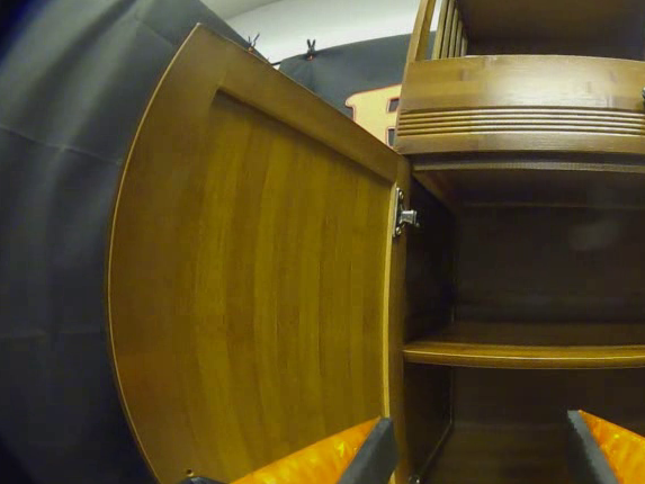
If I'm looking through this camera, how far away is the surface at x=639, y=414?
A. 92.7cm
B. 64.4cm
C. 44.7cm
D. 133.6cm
C
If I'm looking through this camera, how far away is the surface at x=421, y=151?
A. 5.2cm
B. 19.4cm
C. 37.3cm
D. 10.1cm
C
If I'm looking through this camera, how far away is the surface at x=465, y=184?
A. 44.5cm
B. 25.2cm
A
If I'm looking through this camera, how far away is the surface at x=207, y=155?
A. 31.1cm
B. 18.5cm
B
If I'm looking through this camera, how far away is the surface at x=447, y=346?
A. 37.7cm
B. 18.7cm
A
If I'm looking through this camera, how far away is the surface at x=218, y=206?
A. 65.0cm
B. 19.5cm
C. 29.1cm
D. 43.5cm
B
